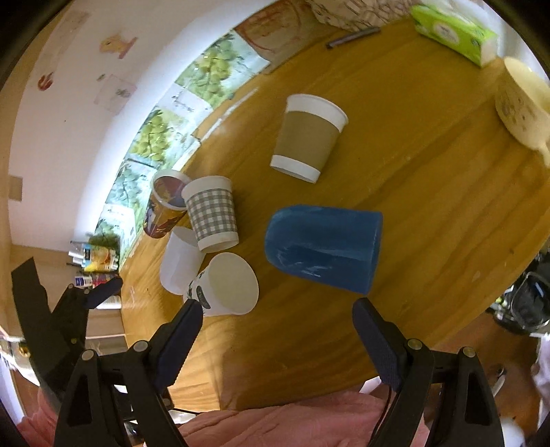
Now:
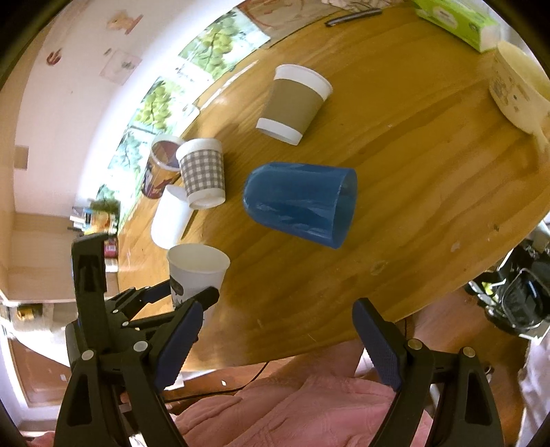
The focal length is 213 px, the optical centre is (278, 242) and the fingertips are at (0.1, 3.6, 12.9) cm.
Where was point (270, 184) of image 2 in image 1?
[294, 229]
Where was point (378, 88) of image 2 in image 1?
[391, 117]
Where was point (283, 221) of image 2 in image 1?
[311, 271]
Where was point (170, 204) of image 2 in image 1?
[179, 248]
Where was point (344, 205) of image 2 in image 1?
[376, 250]
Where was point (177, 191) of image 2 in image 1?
[186, 233]
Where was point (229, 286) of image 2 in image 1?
[247, 331]
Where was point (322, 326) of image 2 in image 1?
[348, 368]
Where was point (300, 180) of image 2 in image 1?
[328, 225]
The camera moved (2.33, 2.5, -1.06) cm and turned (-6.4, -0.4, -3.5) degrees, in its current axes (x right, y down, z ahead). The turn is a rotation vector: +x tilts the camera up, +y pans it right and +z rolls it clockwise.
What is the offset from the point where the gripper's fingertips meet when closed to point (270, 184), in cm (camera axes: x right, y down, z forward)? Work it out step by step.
Same point in image 1: (294, 229)
Lens distortion: small
Without the rotation = (294, 229) rotated by (6.4, 0.4, 3.5) degrees = (297, 206)
Parallax in x = 297 - 270 = 27 px
Pixels from centre = 297 - 278 = 19 px
Depth = (focal length * move right - pixels from centre * move ahead) / parallax = (213 * 2.33 - 19 * (-1.06)) / 27 = (496.29 - (-20.14)) / 27 = 516.43 / 27 = 19.1 cm
Right of the camera ~ -0.7 cm
Down from the camera ~ -5.4 cm
From the fingertips = (right, down, depth) - fingertips = (-0.7, -5.4, 19.1) - (0.1, 3.6, 12.9) = (-0.8, -9.0, 6.2) cm
Is that point where the fingertips would close? no
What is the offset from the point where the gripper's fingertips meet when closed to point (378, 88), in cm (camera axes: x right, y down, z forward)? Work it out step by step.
Same point in image 1: (391, 117)
Lens distortion: too large to triangulate
Depth ~ 18.3 cm
Right of the camera ~ 12.1 cm
Down from the camera ~ -18.5 cm
From the fingertips = (right, down, depth) - fingertips = (12.1, -18.5, 18.3) - (0.1, 3.6, 12.9) = (12.0, -22.1, 5.4) cm
Is that point where the fingertips would close? no
